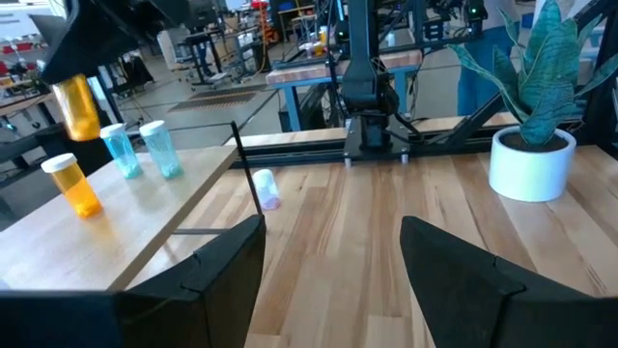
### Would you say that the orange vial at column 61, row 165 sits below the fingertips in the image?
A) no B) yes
A)

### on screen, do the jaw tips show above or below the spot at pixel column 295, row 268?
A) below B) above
B)

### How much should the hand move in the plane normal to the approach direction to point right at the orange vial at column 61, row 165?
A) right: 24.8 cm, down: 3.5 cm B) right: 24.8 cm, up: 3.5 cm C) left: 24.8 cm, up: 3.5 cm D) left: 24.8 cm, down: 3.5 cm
D)

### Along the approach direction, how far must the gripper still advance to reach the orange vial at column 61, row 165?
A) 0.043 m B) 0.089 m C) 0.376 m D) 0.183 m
D)

